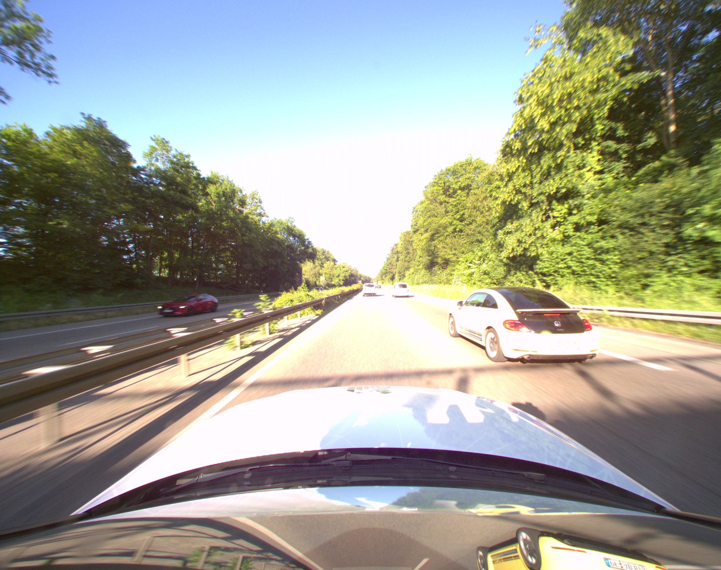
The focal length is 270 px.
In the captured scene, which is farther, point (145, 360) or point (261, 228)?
point (261, 228)

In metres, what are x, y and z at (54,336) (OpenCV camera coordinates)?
(-12.51, 2.08, 10.84)

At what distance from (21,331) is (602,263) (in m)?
27.4

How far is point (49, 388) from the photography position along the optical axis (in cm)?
257

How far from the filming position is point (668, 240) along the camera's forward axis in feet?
34.0

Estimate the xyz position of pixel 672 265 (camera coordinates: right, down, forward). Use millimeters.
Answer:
(11691, -663, 10279)

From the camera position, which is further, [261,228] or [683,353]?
[261,228]

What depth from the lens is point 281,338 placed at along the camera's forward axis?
8.01 meters

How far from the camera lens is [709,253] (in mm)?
9208

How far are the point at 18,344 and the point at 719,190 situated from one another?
936 inches

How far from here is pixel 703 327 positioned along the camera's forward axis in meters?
7.01

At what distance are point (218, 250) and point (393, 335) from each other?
1442 inches

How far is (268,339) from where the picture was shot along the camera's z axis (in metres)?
7.93

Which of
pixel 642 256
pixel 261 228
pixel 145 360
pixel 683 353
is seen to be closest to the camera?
pixel 145 360

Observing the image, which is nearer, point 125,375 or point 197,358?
point 125,375

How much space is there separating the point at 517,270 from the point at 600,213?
22.2 ft

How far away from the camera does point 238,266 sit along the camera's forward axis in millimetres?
41215

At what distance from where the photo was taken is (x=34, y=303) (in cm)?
1637

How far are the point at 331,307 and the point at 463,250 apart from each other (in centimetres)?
2383

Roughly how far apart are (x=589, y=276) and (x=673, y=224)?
163 inches

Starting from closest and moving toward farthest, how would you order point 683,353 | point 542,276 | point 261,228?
1. point 683,353
2. point 542,276
3. point 261,228

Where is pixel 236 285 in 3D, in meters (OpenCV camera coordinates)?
(-19.92, 0.31, 41.77)

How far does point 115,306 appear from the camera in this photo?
59.0 ft
